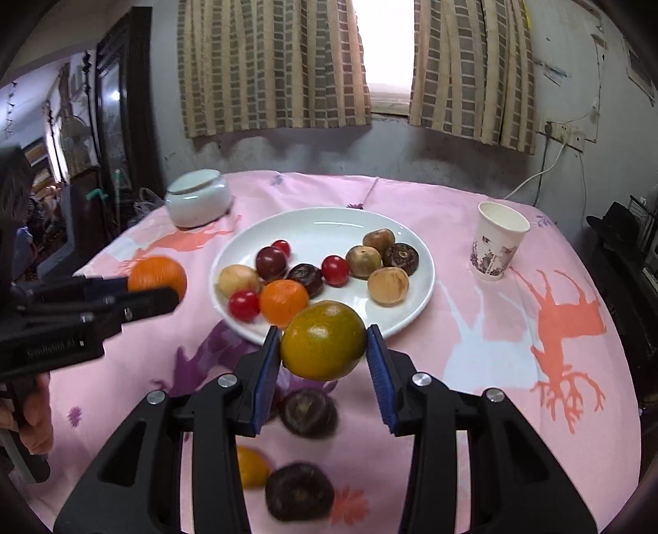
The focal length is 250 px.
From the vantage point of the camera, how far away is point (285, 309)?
22.0 cm

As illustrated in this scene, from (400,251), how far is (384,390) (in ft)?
0.74

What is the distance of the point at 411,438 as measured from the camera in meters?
0.15

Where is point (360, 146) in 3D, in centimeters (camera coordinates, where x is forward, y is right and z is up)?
(92.5, 13.6, 48.9)

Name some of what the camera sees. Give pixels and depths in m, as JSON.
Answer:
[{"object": "plate", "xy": [325, 222], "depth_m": 0.374}, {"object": "pink cloth", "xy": [494, 329], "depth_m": 0.217}, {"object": "paper cup", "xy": [499, 240], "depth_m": 0.237}, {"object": "tangerine", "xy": [284, 301], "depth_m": 0.221}, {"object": "white lidded jar", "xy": [198, 198], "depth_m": 0.400}]

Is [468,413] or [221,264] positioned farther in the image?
[221,264]

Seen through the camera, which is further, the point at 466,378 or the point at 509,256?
the point at 509,256

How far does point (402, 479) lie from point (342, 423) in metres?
0.07

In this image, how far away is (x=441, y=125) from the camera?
2.254 feet

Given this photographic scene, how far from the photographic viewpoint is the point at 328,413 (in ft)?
0.52

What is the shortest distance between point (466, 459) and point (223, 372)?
0.714 ft

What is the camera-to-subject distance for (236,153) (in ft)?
3.61

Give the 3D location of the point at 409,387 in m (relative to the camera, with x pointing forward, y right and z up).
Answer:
(0.072, 0.027, -0.038)

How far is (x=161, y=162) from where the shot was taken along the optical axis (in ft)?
4.18

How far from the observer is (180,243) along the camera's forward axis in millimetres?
384

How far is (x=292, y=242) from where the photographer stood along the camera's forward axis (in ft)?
1.17

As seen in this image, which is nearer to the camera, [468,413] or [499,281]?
[468,413]

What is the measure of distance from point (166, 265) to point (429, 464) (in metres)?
0.17
